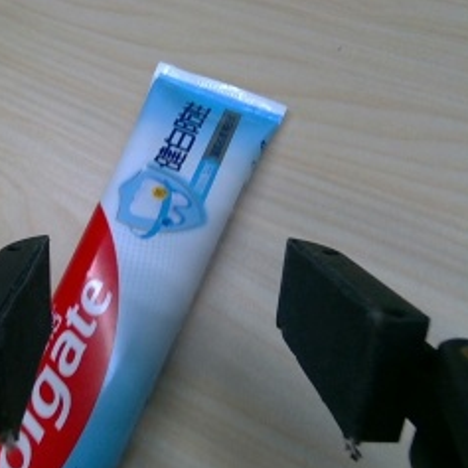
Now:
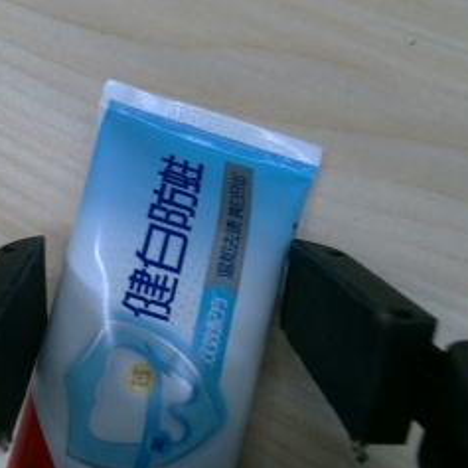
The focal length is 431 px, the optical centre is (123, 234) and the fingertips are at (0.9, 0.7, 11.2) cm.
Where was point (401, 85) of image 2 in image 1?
[330, 71]
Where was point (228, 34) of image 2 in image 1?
[223, 45]
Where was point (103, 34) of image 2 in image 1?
[149, 46]
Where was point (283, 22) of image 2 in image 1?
[258, 38]
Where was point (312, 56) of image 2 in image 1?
[275, 56]
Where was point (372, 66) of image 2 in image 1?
[312, 61]
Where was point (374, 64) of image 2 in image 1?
[314, 60]
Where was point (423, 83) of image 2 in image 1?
[344, 70]
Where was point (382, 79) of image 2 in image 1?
[318, 68]
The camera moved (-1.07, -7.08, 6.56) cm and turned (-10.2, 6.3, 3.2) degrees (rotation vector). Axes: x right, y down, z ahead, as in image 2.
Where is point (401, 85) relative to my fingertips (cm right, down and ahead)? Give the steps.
Same point in image 1: (330, 71)
Lens distortion: small
Corrected for the turn = (330, 71) rotated by (10.2, -6.3, -3.2) degrees = (278, -25)
Shift in x = 278 - 401 = -123 px
Pixels from centre = 278 - 123 = 155 px
Depth = (focal length × move right - pixels from centre × move ahead) / shift = (431 × (-1.07) - 155 × 6.56) / (-123) = (-461.17 - 1016.8) / (-123) = -1477.97 / (-123) = 12.0 cm
Right of the camera = (x - centre x) × depth / focal length = (401 - 123) × 12.0 / 431 = 7.7 cm
Down from the camera = (y - centre y) × depth / focal length = (85 - 234) × 12.0 / 431 = -4.1 cm
From the fingertips = (right, down, depth) - fingertips = (7.7, -4.1, 12.0) - (0.9, 0.7, 11.2) = (6.8, -4.8, 0.8) cm
Would the fingertips close on that exact spot? no
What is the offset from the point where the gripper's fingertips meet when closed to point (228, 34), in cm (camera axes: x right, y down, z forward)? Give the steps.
Same point in image 1: (223, 45)
Lens distortion: small
Corrected for the turn = (223, 45) rotated by (10.2, -6.3, -3.2) degrees = (168, -55)
Shift in y = -55 - 34 = -89 px
Pixels from centre = -55 - 234 = -289 px
Depth = (focal length × move down - pixels from centre × move ahead) / shift = (431 × (-7.08) - (-289) × 6.56) / (-89) = (-3051.48 - (-1895.84)) / (-89) = -1155.64 / (-89) = 13.0 cm
Right of the camera = (x - centre x) × depth / focal length = (228 - 123) × 13.0 / 431 = 3.2 cm
Down from the camera = (y - centre y) × depth / focal length = (34 - 234) × 13.0 / 431 = -6.0 cm
From the fingertips = (right, down, depth) - fingertips = (3.2, -6.0, 13.0) - (0.9, 0.7, 11.2) = (2.3, -6.7, 1.8) cm
Would the fingertips close on that exact spot? no
